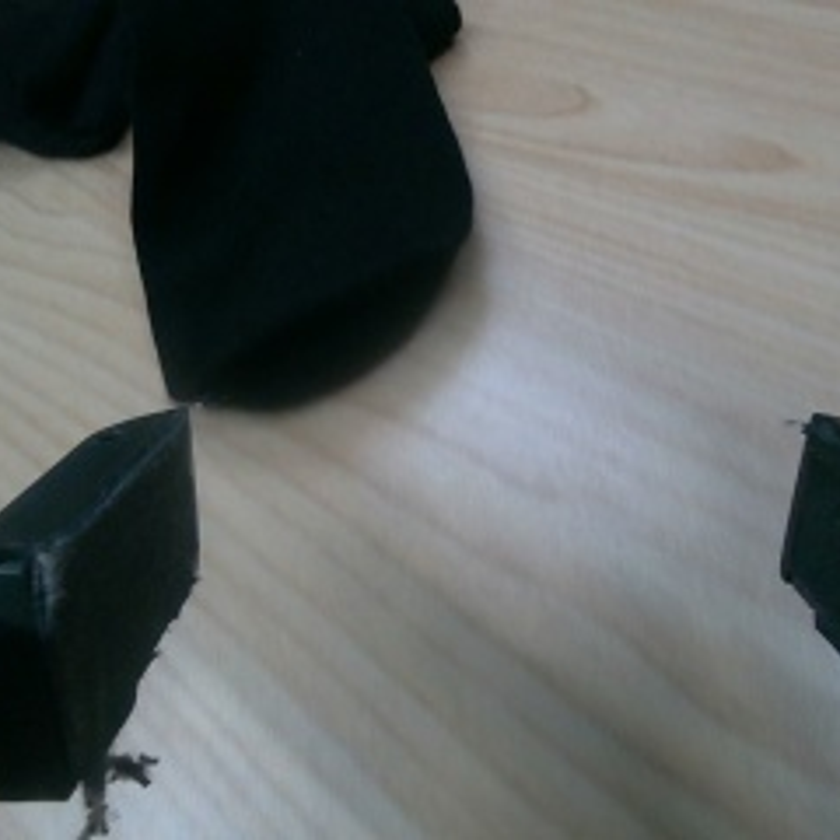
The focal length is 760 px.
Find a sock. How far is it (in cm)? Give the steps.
Pixel: (299, 176)
Endpoints: (133, 206), (469, 196)
Apparent span = √((469 − 133)² + (206 − 196)²) = 336 px
Actual span ≈ 7.9 cm
Depth = focal length × actual span / apparent span = 760 × 7.9 / 336 = 17.9 cm
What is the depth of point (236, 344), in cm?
15.4
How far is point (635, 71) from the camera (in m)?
0.189
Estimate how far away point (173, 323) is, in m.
0.165
